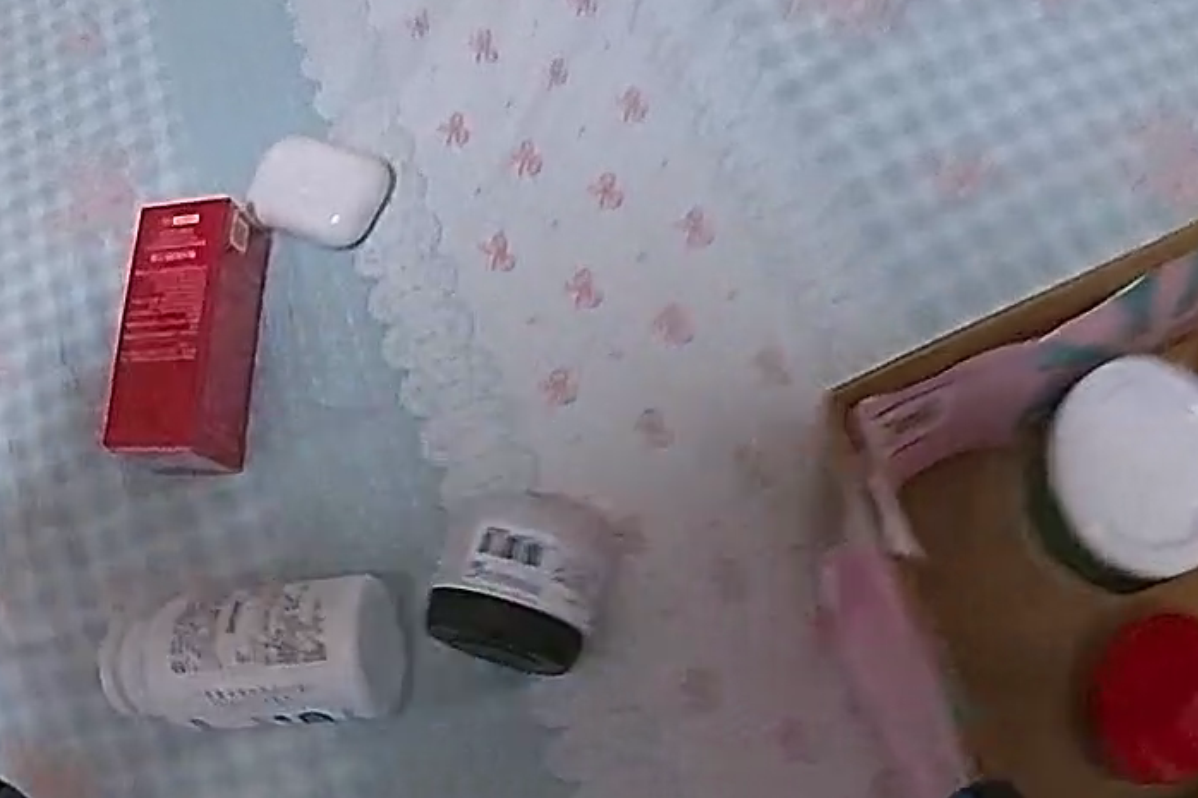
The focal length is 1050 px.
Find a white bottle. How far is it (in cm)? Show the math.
Position in the image: (280, 654)
Opposite edges: (244, 589), (260, 724)
Apparent size = sqrt((260 - 244)^2 + (724 - 589)^2) = 136 px
Actual size: about 4.5 cm
Distance from the camera = focal length * actual size / apparent size = 1050 * 4.5 / 136 = 34.7 cm
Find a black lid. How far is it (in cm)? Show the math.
Position in the image: (479, 623)
Opposite edges: (427, 607), (577, 656)
Apparent size = sqrt((577 - 427)^2 + (656 - 607)^2) = 158 px
Actual size: about 4.9 cm
Distance from the camera = focal length * actual size / apparent size = 1050 * 4.9 / 158 = 32.6 cm
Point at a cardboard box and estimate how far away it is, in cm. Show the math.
Position in the image: (194, 290)
Opposite edges: (118, 324), (256, 341)
Apparent size = sqrt((256 - 118)^2 + (341 - 324)^2) = 139 px
Actual size: about 5.4 cm
Distance from the camera = focal length * actual size / apparent size = 1050 * 5.4 / 139 = 40.8 cm
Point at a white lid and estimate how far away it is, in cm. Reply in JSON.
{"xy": [1147, 484], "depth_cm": 26.0}
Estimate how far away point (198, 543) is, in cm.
39.5
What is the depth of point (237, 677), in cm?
33.2
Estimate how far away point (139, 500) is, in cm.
40.6
